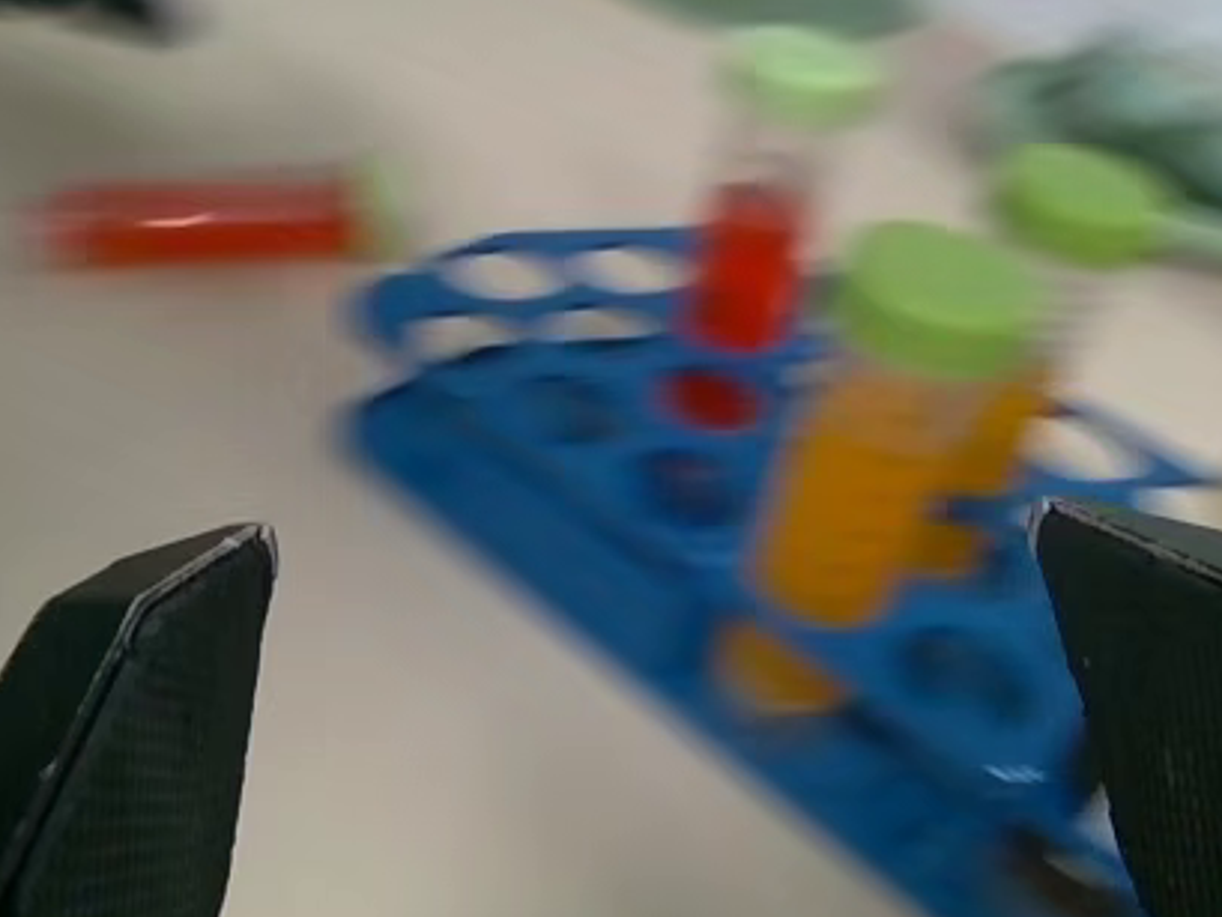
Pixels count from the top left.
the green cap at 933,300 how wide 3.0 cm.
